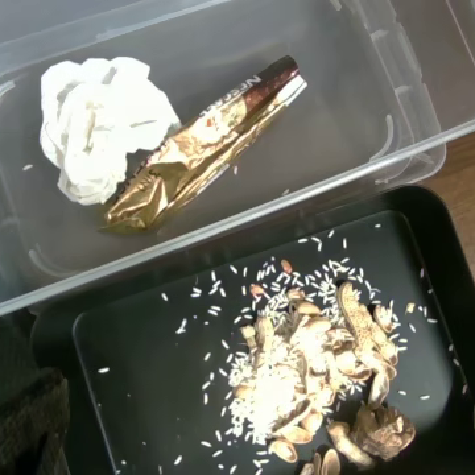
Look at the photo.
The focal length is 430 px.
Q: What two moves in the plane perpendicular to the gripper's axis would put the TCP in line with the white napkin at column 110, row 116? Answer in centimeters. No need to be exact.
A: 10 cm to the left and 3 cm up
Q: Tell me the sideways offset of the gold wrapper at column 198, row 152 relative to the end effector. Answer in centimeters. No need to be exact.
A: 5 cm to the left
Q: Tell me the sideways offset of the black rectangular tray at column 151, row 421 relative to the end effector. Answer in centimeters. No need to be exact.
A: 8 cm to the left
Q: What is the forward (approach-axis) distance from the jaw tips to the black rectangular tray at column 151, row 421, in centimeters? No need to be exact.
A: approx. 14 cm
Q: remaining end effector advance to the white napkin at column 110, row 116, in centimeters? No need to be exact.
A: approx. 19 cm
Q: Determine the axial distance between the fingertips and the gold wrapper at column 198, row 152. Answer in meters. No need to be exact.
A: approx. 0.21 m
